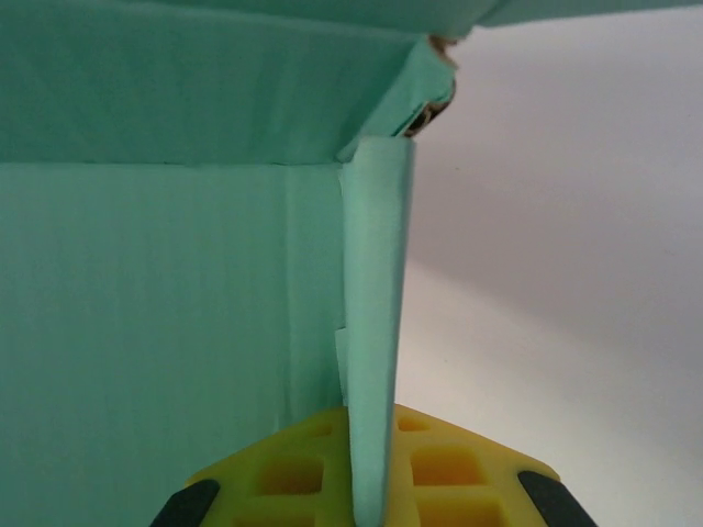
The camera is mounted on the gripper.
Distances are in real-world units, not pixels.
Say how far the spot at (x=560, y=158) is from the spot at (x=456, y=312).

Approximately 140 millimeters.

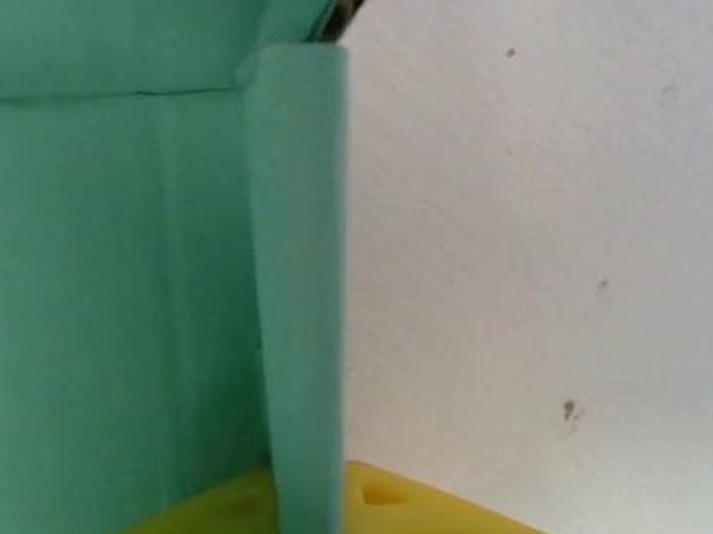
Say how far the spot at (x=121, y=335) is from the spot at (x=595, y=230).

Approximately 68 millimeters.

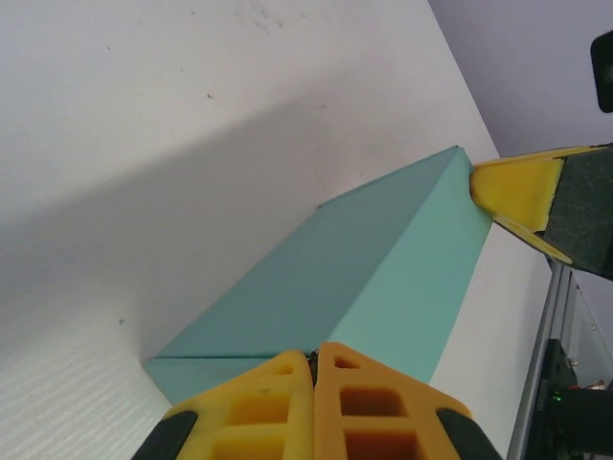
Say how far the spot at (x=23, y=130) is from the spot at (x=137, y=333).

Approximately 94 millimeters.

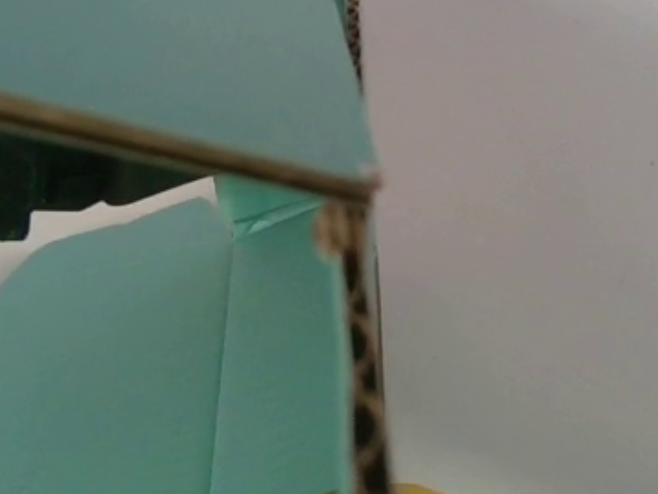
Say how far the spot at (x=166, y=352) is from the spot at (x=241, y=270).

Approximately 44 millimeters.

